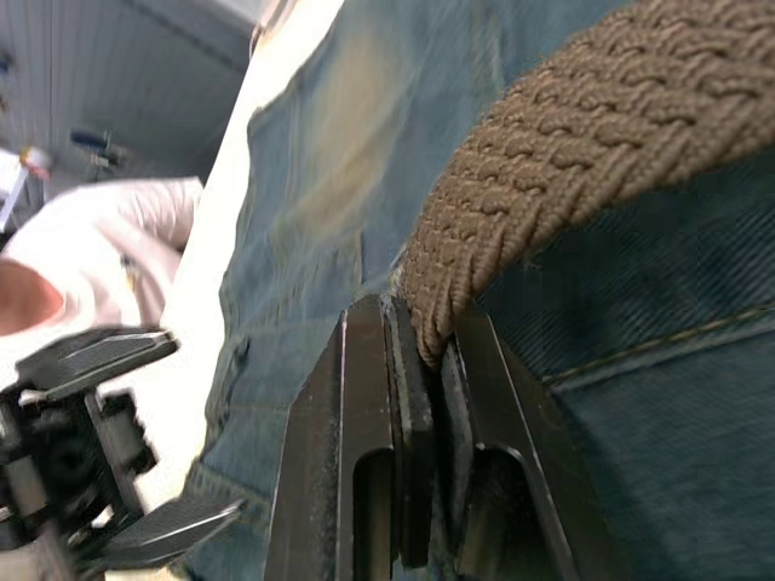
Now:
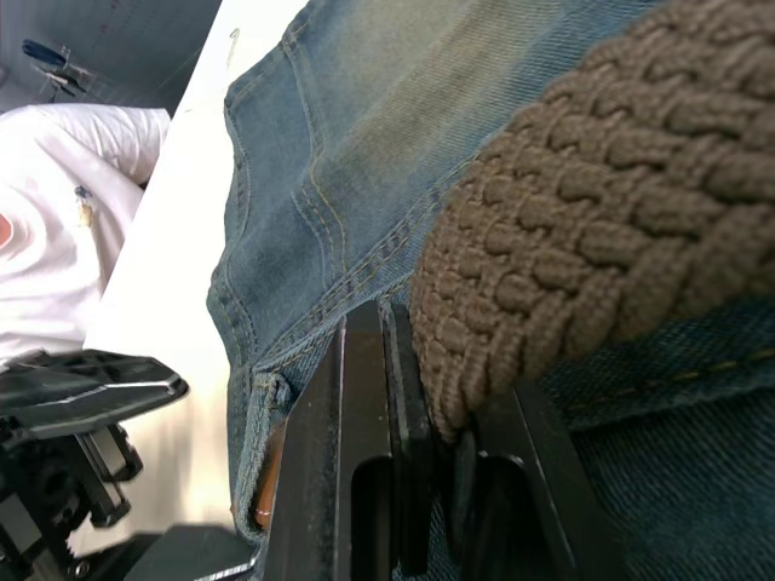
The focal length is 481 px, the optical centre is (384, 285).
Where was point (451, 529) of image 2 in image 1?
on the gripper
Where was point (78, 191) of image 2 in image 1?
[122, 261]
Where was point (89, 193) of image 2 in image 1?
[132, 261]
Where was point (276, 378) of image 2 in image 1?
hidden
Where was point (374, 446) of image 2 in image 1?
on the gripper
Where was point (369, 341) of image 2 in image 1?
on the gripper
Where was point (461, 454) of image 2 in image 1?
on the gripper
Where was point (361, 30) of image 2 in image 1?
[375, 107]
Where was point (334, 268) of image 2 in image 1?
hidden
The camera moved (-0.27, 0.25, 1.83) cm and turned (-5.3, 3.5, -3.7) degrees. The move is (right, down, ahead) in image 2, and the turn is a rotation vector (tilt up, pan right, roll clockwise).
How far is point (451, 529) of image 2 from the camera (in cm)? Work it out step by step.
Same point in image 1: it moves with the camera, so can't triangulate
Estimated depth ≈ 6.4 cm
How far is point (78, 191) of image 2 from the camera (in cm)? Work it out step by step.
Same point in image 1: (122, 261)
Lens distortion: small
Without the rotation = (122, 261) rotated by (5.3, -3.5, 3.7) degrees = (83, 196)
Parallax in x = 83 - 78 = 5 px, too small to triangulate
Estimated depth ≈ 78.5 cm
